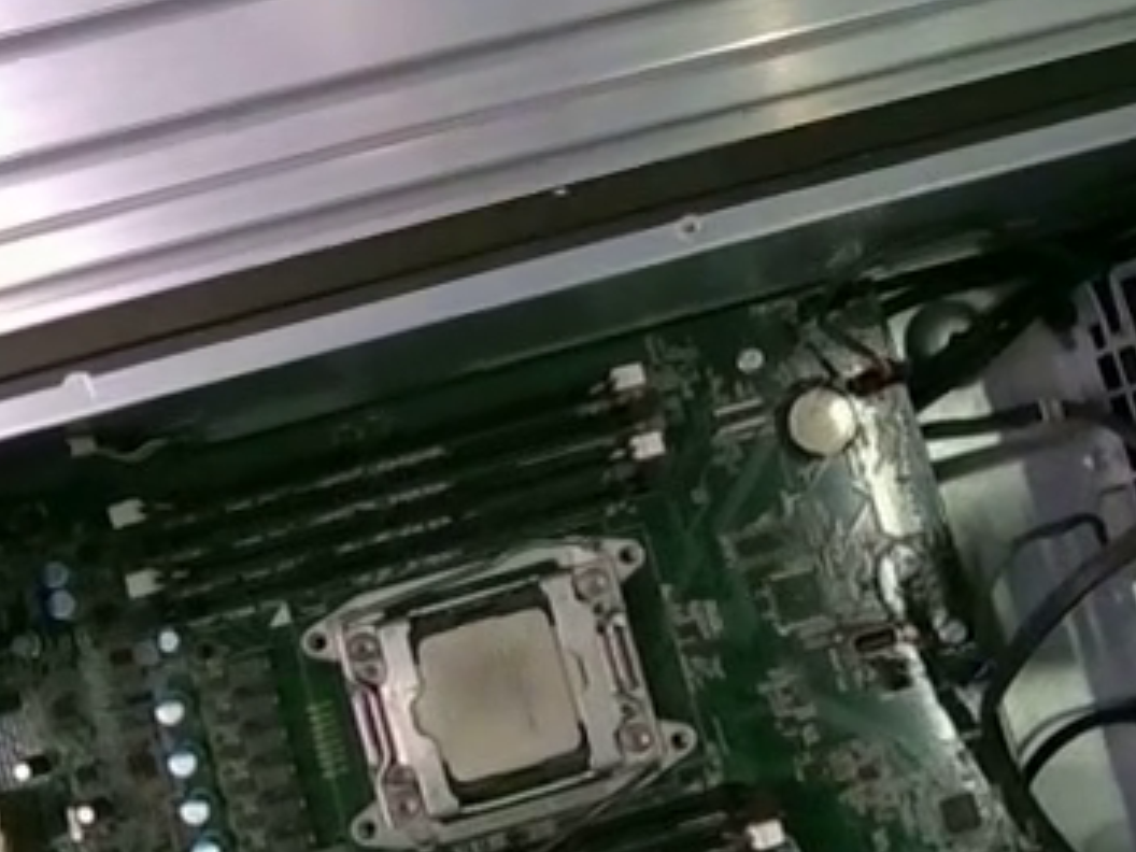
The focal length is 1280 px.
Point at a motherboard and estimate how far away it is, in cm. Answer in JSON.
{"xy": [259, 718], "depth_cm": 36.9}
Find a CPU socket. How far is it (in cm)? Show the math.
Position in the image: (505, 711)
Edge pixels: (360, 731), (634, 655)
Size in pixels = sqrt((634 - 360)^2 + (731 - 655)^2) = 284 px
Actual size ≈ 8.2 cm
Distance = focal length * actual size / size in pixels = 1280 * 8.2 / 284 = 37.0 cm
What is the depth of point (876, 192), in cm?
24.1
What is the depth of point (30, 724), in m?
0.370
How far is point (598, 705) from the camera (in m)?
0.372
